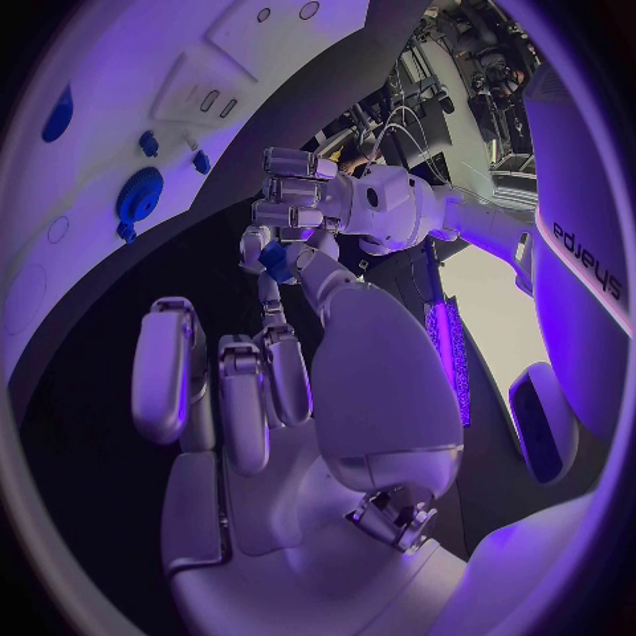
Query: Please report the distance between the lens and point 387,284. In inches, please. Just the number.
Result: 97.4
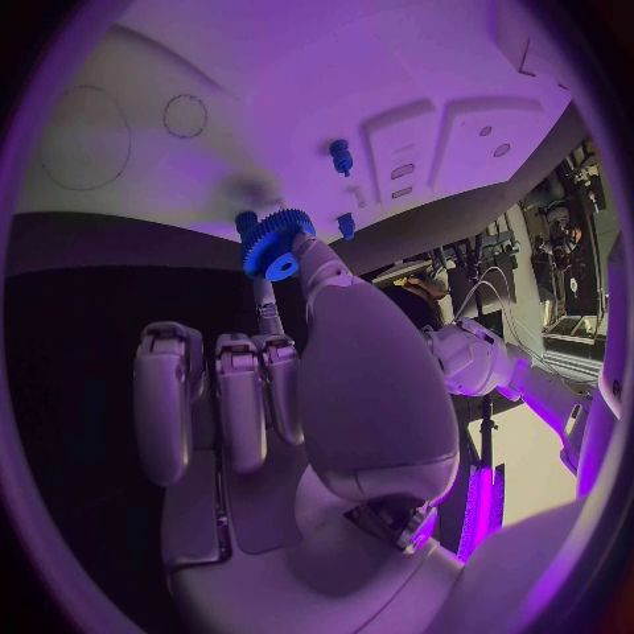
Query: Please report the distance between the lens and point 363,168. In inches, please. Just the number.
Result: 5.2
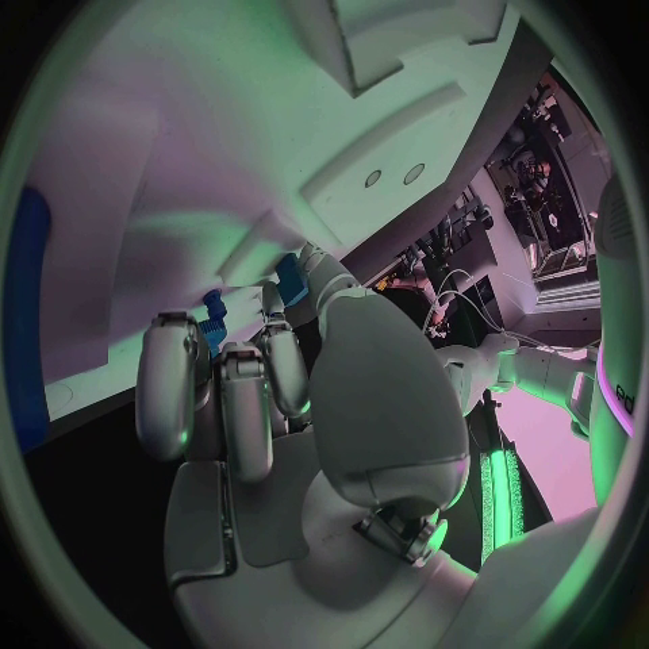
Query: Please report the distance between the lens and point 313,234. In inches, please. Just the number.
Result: 5.4
